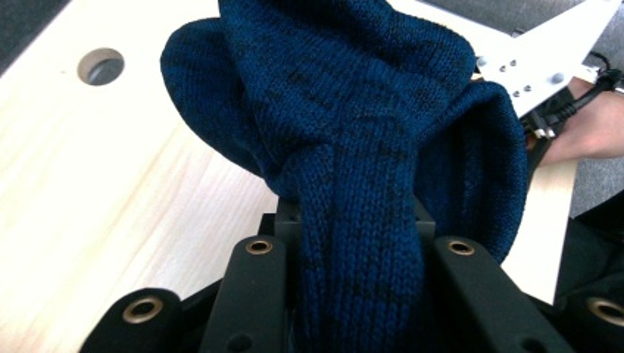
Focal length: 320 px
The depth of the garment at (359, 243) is 71 mm.
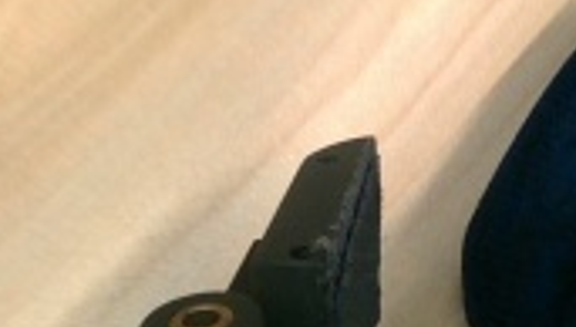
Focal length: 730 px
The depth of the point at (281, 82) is 161 mm.
